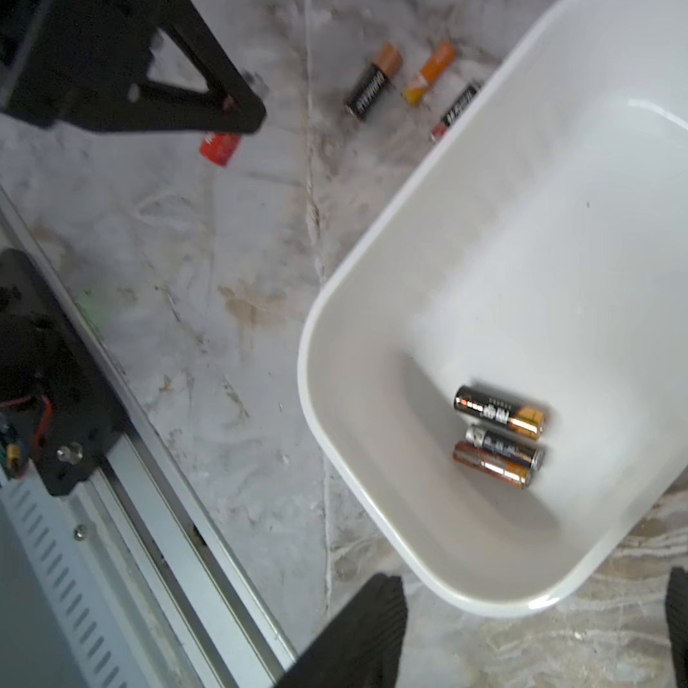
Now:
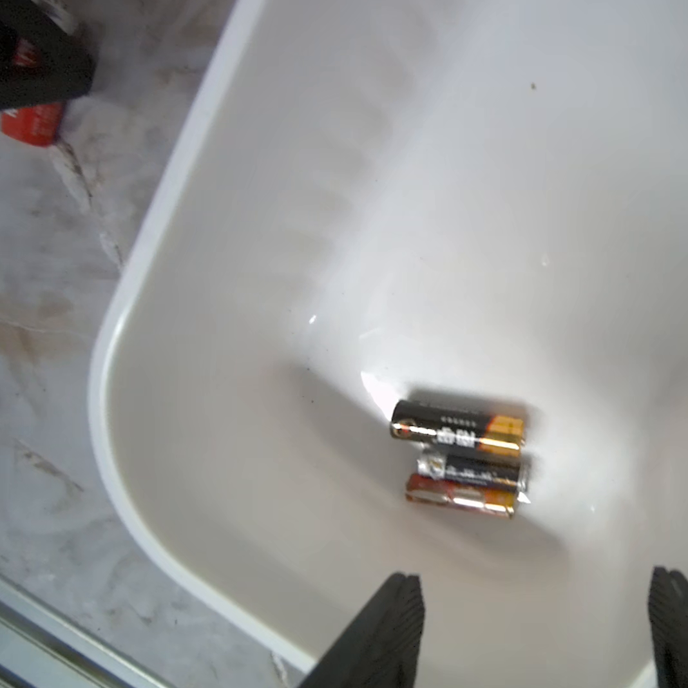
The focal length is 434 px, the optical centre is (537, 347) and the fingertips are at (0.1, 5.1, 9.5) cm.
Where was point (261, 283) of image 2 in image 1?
[406, 293]
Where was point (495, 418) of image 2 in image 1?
[524, 408]
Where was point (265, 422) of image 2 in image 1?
[378, 379]
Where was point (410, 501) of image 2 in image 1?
[455, 460]
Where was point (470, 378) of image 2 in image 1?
[516, 380]
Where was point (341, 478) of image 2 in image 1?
[414, 431]
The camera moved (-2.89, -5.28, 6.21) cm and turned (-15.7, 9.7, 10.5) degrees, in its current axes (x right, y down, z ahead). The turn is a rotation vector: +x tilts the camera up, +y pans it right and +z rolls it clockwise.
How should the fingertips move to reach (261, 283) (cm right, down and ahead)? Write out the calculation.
In image 1: (406, 293)
Lens distortion: small
Without the rotation = (406, 293) rotated by (15.7, -9.7, -10.5) degrees = (287, 193)
Shift in y = 193 − 283 = -90 px
Pixels from centre = 193 − 347 = -154 px
Depth = (focal length × move down − pixels from centre × move ahead) ÷ shift = (434 × (-5.28) − (-154) × 6.21) ÷ (-90) = (-2291.52 − (-956.34)) ÷ (-90) = -1335.18 ÷ (-90) = 14.8 cm
Right of the camera ≈ -9.4 cm
Down from the camera ≈ -2.0 cm
From the fingertips = (right, down, depth) − fingertips = (-9.4, -2.0, 14.8) − (0.1, 5.1, 9.5) = (-9.5, -7.1, 5.3) cm
Between the fingers? no
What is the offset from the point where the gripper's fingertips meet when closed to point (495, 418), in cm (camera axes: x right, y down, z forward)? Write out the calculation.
In image 1: (524, 408)
Lens distortion: small
Without the rotation = (524, 408) rotated by (15.7, -9.7, -10.5) degrees = (450, 297)
Shift in y = 297 − 418 = -121 px
Pixels from centre = 297 − 347 = -50 px
Depth = (focal length × move down − pixels from centre × move ahead) ÷ shift = (434 × (-5.28) − (-50) × 6.21) ÷ (-121) = (-2291.52 − (-310.5)) ÷ (-121) = -1981.02 ÷ (-121) = 16.4 cm
Right of the camera ≈ -1.6 cm
Down from the camera ≈ 2.5 cm
From the fingertips = (right, down, depth) − fingertips = (-1.6, 2.5, 16.4) − (0.1, 5.1, 9.5) = (-1.7, -2.6, 6.9) cm
Between the fingers? no
